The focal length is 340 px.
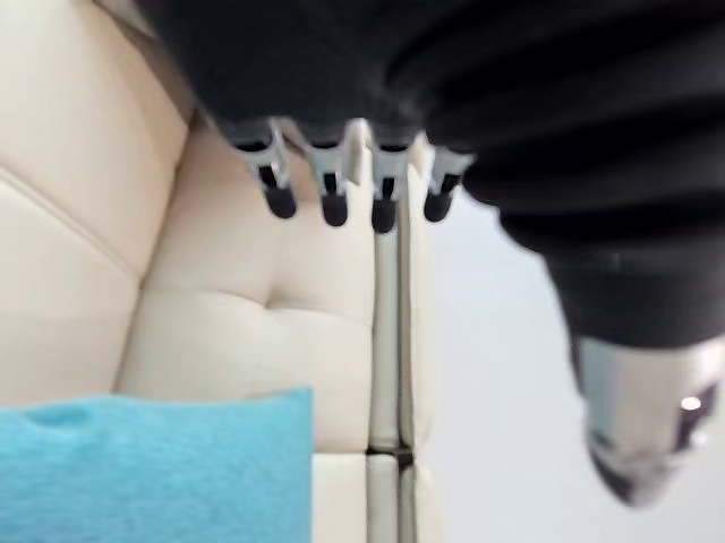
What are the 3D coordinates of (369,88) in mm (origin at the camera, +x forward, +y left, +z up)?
(68, 0, 38)

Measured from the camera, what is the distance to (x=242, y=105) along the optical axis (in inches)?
2.86

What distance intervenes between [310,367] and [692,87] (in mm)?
477

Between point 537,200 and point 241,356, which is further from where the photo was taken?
point 241,356

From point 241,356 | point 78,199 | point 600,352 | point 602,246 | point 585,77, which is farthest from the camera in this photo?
point 241,356

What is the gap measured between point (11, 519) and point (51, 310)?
0.214m

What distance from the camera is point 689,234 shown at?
0.087 m

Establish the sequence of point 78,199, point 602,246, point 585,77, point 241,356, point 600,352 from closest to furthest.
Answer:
point 585,77
point 602,246
point 600,352
point 78,199
point 241,356

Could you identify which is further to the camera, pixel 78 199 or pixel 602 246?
pixel 78 199

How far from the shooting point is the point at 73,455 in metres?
0.195

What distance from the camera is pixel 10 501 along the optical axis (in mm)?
163

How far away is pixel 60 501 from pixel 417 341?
18.67 inches

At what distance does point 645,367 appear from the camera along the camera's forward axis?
0.467 feet

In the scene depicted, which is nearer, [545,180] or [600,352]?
[545,180]

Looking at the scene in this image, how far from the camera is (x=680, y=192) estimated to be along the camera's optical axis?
0.081 m

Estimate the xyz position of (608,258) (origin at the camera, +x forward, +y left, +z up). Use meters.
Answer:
(0.077, -0.054, 0.005)

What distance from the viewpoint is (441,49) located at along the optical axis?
5.7cm

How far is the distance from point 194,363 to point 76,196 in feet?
0.711

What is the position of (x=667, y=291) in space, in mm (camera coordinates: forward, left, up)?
(111, -96, -3)

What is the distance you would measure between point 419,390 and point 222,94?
21.20 inches

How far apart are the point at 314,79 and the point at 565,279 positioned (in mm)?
78

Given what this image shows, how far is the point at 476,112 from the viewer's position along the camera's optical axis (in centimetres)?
6.2

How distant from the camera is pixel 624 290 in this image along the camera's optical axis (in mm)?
116
